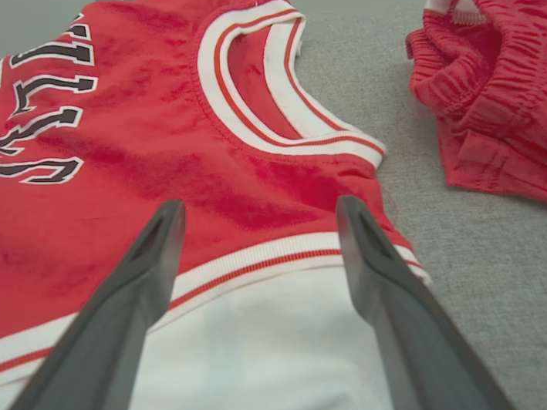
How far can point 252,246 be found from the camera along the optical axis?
0.462 feet

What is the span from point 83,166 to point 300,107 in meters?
0.12

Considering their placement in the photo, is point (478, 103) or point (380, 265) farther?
point (478, 103)

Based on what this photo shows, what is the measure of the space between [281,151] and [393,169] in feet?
0.17

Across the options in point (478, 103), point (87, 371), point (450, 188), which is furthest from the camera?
point (450, 188)

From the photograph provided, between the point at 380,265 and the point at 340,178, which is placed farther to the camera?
the point at 340,178

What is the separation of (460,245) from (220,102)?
130 mm

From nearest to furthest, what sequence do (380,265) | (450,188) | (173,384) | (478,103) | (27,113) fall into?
(380,265)
(173,384)
(478,103)
(450,188)
(27,113)

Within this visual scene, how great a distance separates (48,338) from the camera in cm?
12.4

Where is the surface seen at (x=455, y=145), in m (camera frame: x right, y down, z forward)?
(0.079, -0.026, 0.170)

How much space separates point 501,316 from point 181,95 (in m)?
0.17

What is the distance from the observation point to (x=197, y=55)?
0.21 metres

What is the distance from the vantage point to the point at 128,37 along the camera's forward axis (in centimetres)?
21.5

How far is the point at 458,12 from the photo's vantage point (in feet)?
0.66

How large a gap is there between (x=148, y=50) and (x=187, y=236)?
0.13 metres

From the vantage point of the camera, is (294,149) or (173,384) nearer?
(173,384)

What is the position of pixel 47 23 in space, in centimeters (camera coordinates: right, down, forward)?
(-38.6, -31.0, 59.7)

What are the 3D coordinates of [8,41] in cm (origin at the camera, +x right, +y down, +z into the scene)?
(-46.8, -28.8, 61.1)

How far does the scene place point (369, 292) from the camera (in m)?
0.08

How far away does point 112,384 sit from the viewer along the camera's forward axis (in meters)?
0.06

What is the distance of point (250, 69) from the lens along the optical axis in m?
0.23

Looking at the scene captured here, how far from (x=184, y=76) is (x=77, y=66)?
0.202 feet

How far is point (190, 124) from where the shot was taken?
18.7 cm
